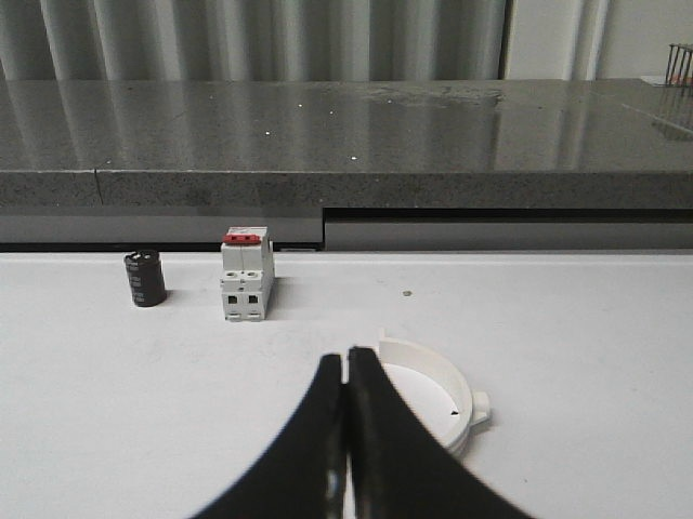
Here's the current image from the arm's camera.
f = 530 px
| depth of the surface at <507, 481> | 0.32 metres |
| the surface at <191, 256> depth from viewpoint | 0.59 metres |
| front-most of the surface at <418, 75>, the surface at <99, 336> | the surface at <99, 336> |
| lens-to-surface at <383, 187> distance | 0.54 metres |
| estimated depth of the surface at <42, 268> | 0.56 metres |
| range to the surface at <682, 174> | 0.52 metres |
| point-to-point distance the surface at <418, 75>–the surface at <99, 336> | 0.83 metres |
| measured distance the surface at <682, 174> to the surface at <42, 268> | 0.65 metres |
